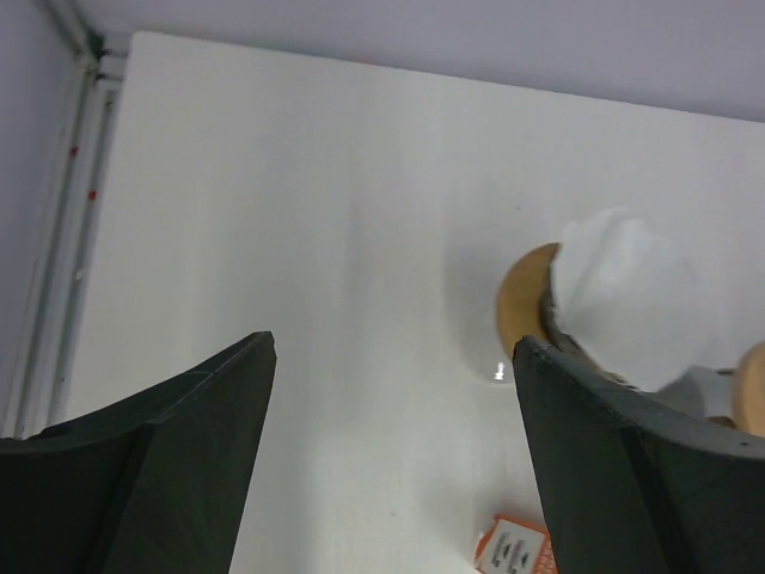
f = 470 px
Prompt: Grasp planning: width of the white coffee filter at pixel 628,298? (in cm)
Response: Around 10.8 cm across.

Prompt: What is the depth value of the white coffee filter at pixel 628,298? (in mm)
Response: The camera is 300 mm from the white coffee filter at pixel 628,298.

